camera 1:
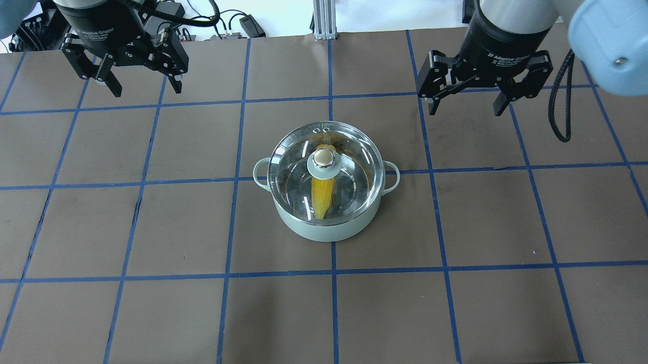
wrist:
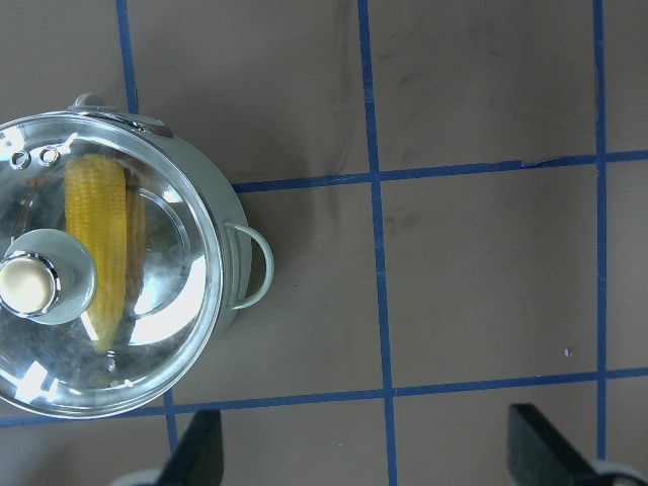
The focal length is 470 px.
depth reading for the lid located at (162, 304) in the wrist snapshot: 40.1 cm
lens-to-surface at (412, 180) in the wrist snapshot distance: 48.8 cm
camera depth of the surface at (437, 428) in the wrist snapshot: 52.3 cm
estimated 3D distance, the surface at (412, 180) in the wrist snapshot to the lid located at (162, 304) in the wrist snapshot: 27.2 cm
